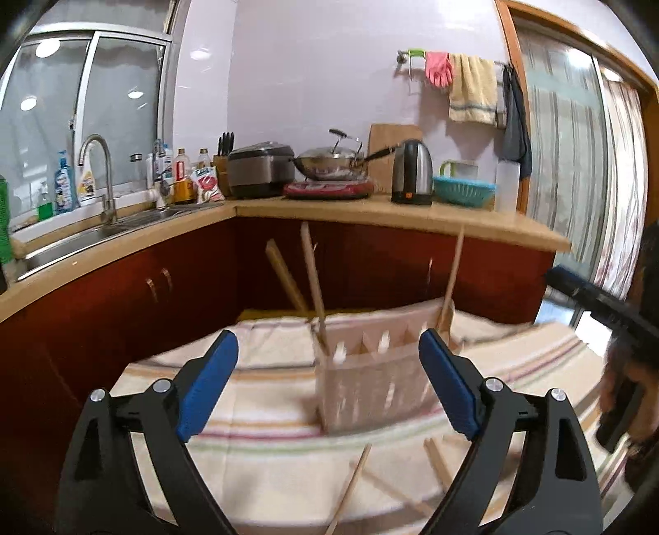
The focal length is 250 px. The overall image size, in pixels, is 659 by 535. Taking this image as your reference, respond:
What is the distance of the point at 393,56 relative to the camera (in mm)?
920

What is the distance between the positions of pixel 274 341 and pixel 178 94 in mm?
1401

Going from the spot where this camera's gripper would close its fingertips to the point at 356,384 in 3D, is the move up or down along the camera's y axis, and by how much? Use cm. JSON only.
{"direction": "down", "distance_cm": 8.1}

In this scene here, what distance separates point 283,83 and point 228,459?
1.609 metres

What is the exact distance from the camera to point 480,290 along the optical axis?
65.3cm

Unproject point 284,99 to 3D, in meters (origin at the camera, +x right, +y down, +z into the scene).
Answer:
(-0.257, -0.951, 1.209)

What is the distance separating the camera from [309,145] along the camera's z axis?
1258mm

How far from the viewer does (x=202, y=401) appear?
0.247ft

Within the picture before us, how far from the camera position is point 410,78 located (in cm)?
94.3

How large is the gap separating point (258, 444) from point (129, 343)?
50.0 cm

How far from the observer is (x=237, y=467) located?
21.5cm

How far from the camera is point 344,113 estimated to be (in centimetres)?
113.2

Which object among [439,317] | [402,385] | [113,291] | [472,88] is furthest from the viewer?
[472,88]

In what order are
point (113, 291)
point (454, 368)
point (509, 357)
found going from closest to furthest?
point (454, 368), point (509, 357), point (113, 291)

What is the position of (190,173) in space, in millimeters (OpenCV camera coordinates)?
(-648, -437, 1004)

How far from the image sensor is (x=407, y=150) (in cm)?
71.1

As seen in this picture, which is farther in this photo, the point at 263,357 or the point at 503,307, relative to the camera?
the point at 503,307

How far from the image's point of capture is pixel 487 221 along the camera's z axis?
643mm

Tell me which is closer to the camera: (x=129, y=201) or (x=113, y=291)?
(x=113, y=291)

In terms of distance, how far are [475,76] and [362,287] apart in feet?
3.477

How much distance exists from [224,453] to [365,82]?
4.747 feet

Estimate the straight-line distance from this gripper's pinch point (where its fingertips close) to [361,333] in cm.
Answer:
15.9

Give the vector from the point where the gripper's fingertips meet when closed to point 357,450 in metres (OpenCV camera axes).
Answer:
(0.035, 0.191, 0.118)

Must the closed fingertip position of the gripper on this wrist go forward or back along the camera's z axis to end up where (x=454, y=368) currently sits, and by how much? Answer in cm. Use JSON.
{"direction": "back", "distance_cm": 4.9}

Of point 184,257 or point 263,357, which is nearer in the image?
point 263,357

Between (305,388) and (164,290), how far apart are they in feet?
1.702

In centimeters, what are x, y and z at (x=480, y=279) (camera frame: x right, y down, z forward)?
(43.9, 3.7, 64.2)
